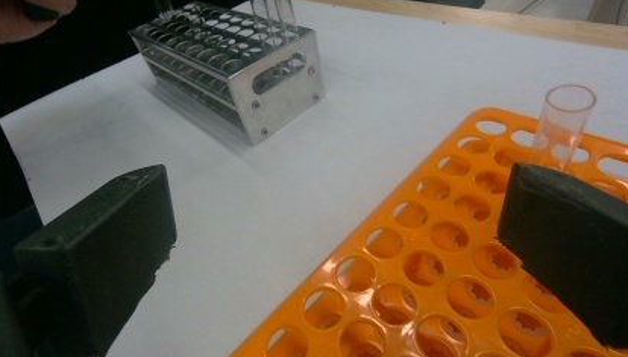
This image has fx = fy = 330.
Operator: Depth of pixel <194, 239> from the viewer?
Robot: It's roughly 254 mm from the lens.
Operator: What's the straight distance from the metal rack @ <234, 64> over to the orange rack @ <414, 275>?
Robot: It's about 229 mm.
Operator: Give me the depth of the orange rack @ <414, 275>.
Robot: The camera is 156 mm from the orange rack @ <414, 275>.
Operator: Camera-to-metal rack @ <234, 64> range?
Robot: Maybe 288 mm.
Operator: Is it the case that pixel <531, 210> lies farther from the camera than pixel <427, 70>?
Robot: no
Operator: Depth estimate for pixel <351, 260>, please.
Robot: 167 mm, roughly.
Operator: Guess how far pixel <451, 105> is from the lens.
Robot: Roughly 312 mm from the viewpoint.
